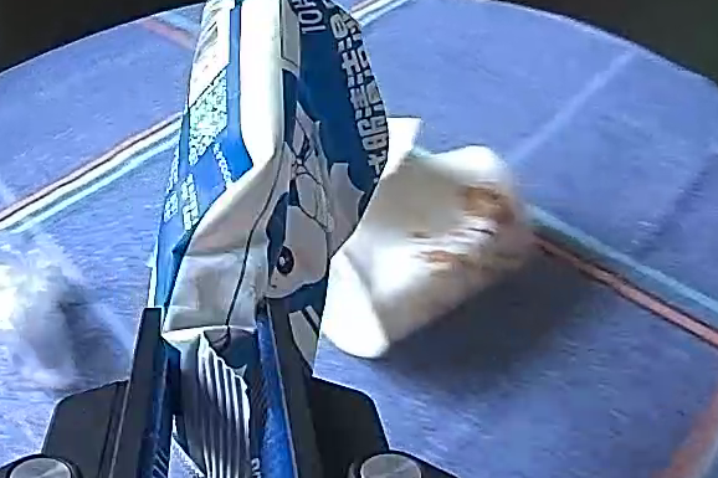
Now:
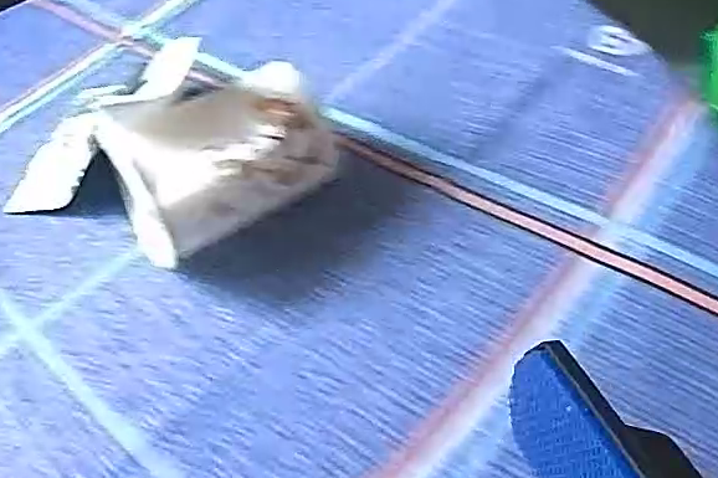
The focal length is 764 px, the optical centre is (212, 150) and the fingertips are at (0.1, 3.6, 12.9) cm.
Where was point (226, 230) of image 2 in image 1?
[425, 322]
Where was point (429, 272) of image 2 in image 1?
[614, 375]
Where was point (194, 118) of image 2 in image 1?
[398, 204]
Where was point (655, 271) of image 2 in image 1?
out of view
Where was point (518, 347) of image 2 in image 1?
[701, 456]
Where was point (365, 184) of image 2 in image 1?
[543, 276]
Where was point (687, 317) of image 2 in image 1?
out of view
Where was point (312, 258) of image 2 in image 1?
[496, 352]
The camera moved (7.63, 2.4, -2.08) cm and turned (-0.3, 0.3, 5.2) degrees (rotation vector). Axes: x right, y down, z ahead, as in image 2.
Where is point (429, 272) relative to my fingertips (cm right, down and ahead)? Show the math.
In image 1: (614, 375)
Lens distortion: too large to triangulate
Depth: about 27.1 cm
Right of the camera: about 8.0 cm
Down from the camera: about 4.5 cm
Offset = (right, down, depth) - fingertips = (8.0, 4.5, 27.1) - (0.1, 3.6, 12.9) = (7.9, 0.9, 14.2) cm
Between the fingers? no
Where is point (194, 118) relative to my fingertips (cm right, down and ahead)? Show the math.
In image 1: (398, 204)
Lens distortion: small
Without the rotation = (398, 204) rotated by (0.3, -0.3, -5.2) degrees = (398, 183)
Shift in x = 398 - 194 = 204 px
Pixels from centre = 398 - 212 = 186 px
Depth = (focal length * move right - pixels from centre * move ahead) / shift = (764 * 7.63 - 186 * (-2.08)) / 204 = (5829.32 - (-386.88)) / 204 = 6216.2 / 204 = 30.5 cm
Right of the camera = (x - centre x) * depth / focal length = (194 - 212) * 30.5 / 764 = -0.7 cm
Down from the camera = (y - centre y) * depth / focal length = (118 - 150) * 30.5 / 764 = -1.3 cm
Offset = (right, down, depth) - fingertips = (-0.7, -1.3, 30.5) - (0.1, 3.6, 12.9) = (-0.8, -4.9, 17.6) cm
Between the fingers? no
